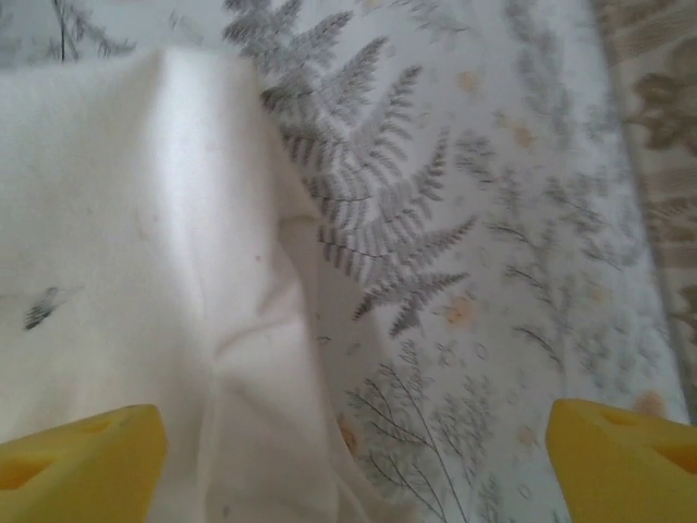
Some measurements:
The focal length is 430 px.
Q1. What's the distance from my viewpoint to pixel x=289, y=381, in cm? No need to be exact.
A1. 12 cm

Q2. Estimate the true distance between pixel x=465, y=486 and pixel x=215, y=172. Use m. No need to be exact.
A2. 0.18 m

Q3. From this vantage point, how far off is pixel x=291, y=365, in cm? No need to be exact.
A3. 12 cm

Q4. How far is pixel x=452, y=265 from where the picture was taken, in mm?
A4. 196 mm

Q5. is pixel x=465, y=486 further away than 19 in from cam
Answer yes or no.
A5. No

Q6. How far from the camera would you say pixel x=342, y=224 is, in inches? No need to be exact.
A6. 7 in

